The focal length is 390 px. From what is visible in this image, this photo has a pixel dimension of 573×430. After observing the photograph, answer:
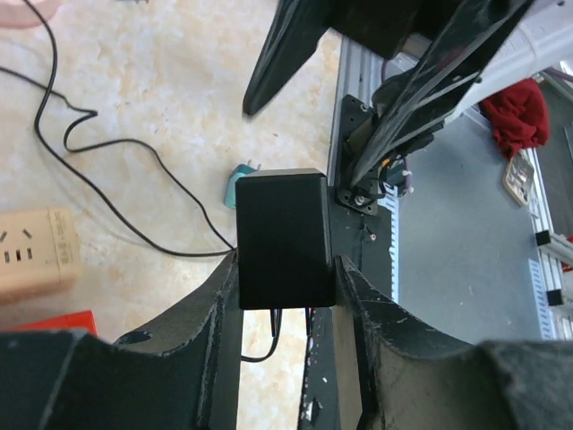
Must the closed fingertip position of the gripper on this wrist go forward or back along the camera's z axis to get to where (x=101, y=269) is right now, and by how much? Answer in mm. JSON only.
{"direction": "forward", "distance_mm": 188}

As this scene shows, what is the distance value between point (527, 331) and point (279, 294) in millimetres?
671

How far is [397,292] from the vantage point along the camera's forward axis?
512 mm

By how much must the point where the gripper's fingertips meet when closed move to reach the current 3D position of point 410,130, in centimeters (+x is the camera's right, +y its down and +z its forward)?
(5.8, -6.0, 3.5)

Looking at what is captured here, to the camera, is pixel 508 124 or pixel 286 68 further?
pixel 508 124

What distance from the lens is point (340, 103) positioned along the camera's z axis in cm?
60.4

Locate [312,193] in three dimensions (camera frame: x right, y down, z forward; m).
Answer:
(0.009, -0.007, 0.132)

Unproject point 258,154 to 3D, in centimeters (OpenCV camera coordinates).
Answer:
(-3.5, -7.5, 48.0)

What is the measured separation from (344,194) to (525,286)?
41.4cm

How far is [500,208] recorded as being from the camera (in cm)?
73.4

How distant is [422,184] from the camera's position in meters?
0.629

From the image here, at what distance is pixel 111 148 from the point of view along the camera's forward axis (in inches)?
15.08

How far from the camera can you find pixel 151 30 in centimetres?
46.1

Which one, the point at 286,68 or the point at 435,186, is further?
the point at 435,186

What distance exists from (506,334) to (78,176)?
2.073ft

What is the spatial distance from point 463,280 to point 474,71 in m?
0.484

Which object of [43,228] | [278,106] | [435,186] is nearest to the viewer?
[43,228]

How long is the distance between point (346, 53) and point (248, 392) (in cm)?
55.4

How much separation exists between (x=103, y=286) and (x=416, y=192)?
473mm

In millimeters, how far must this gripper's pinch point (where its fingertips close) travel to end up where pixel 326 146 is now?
421

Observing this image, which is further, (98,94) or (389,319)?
(98,94)

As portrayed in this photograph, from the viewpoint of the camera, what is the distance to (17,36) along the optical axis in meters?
0.372

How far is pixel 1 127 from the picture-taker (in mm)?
336

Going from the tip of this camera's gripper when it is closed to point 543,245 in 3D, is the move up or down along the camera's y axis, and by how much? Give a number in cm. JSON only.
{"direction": "down", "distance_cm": 4.0}

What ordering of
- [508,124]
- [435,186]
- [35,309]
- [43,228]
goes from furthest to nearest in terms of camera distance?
[508,124]
[435,186]
[35,309]
[43,228]

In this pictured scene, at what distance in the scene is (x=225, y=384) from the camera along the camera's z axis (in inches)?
3.48

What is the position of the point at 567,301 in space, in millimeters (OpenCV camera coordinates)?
(510, 157, 690)
